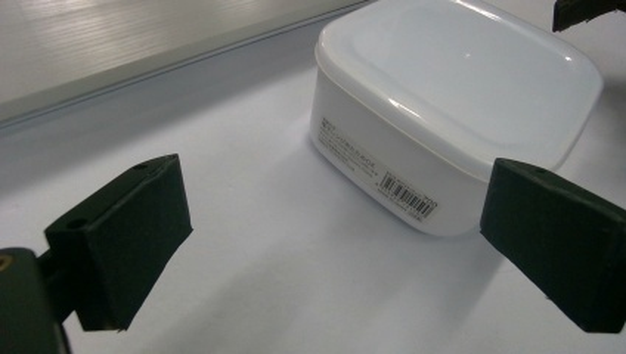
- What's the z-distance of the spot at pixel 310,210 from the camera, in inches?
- It's about 6.4 in away.
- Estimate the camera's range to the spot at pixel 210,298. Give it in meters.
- Around 0.130 m.
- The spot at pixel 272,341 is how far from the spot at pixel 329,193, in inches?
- About 3.0 in apart.
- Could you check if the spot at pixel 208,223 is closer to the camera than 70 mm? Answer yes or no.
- No.
